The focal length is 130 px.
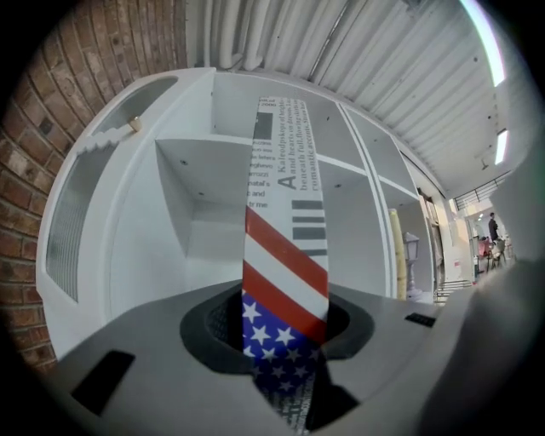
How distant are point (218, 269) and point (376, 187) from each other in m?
0.43

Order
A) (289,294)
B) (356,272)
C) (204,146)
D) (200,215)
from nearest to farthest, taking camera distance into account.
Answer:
(289,294)
(204,146)
(356,272)
(200,215)

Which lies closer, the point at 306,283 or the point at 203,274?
the point at 306,283

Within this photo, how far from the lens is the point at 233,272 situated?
0.33m

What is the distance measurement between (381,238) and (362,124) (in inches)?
17.87

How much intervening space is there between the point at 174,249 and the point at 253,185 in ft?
0.96

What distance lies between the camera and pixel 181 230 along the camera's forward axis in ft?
0.93

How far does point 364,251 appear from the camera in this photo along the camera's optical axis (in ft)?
0.70

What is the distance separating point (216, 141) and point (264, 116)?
106 millimetres

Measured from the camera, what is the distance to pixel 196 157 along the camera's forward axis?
0.625 feet

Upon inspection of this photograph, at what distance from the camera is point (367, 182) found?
0.22 metres

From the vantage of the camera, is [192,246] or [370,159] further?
[192,246]

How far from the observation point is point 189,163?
7.99 inches

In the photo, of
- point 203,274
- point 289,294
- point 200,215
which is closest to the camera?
point 289,294

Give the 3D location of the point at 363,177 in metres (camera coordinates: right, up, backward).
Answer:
(0.183, 0.082, -0.228)

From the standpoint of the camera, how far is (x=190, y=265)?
31.0cm

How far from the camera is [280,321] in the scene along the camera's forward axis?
0.184ft

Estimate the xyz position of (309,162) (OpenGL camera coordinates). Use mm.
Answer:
(24, 37, -80)

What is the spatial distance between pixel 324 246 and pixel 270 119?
0.10 m

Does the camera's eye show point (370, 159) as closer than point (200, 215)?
Yes

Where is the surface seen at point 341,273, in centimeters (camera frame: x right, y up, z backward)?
(15.8, -13.4, -27.0)

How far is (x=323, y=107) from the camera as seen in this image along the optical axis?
13.23 inches

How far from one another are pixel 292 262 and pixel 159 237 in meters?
0.26
